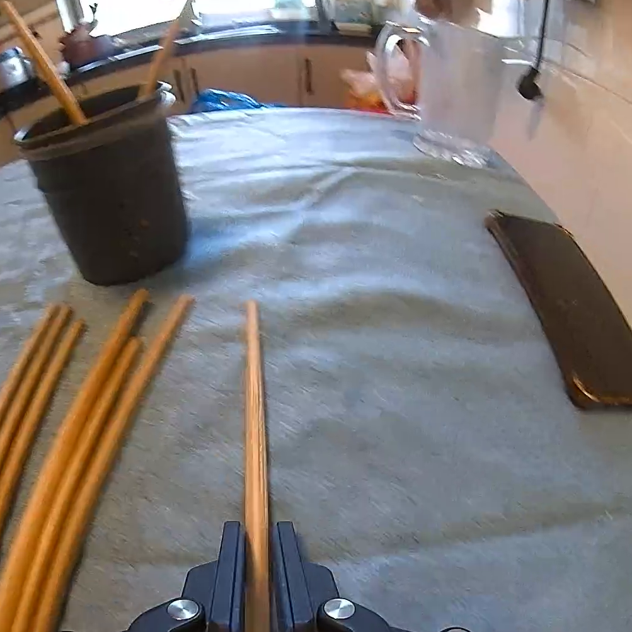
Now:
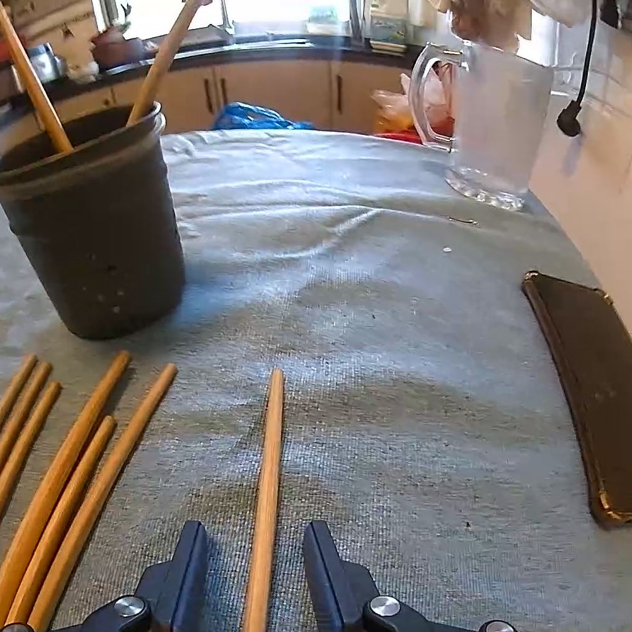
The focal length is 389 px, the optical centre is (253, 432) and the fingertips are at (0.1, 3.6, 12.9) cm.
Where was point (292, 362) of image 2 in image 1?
[293, 286]
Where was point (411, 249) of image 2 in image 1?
[386, 198]
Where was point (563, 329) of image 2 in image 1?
[526, 255]
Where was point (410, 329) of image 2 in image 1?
[391, 258]
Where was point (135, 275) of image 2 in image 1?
[149, 223]
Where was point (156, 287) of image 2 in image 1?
[167, 236]
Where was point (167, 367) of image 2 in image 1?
[184, 297]
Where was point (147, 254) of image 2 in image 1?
[159, 206]
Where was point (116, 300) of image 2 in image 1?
[133, 245]
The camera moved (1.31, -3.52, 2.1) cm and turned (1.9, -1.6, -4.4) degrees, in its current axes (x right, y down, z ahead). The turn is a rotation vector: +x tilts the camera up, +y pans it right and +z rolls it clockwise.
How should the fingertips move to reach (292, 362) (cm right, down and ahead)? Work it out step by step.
Same point in image 1: (293, 286)
Lens distortion: too large to triangulate
Depth by eye ≈ 16.6 cm
Right of the camera = (x − centre x) × depth / focal length = (292 − 253) × 16.6 / 389 = 1.7 cm
Down from the camera = (y − centre y) × depth / focal length = (362 − 432) × 16.6 / 389 = -3.0 cm
Offset = (right, down, depth) − fingertips = (1.7, -3.0, 16.6) − (0.1, 3.6, 12.9) = (1.6, -6.6, 3.7) cm
Would the fingertips close on that exact spot? no
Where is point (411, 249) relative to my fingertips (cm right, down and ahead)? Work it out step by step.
Same point in image 1: (386, 198)
Lens distortion: too large to triangulate
Depth by eye ≈ 20.6 cm
Right of the camera ≈ 9.8 cm
Down from the camera ≈ -11.3 cm
Offset = (right, down, depth) − fingertips = (9.8, -11.3, 20.6) − (0.1, 3.6, 12.9) = (9.7, -14.9, 7.7) cm
Would the fingertips close on that exact spot? no
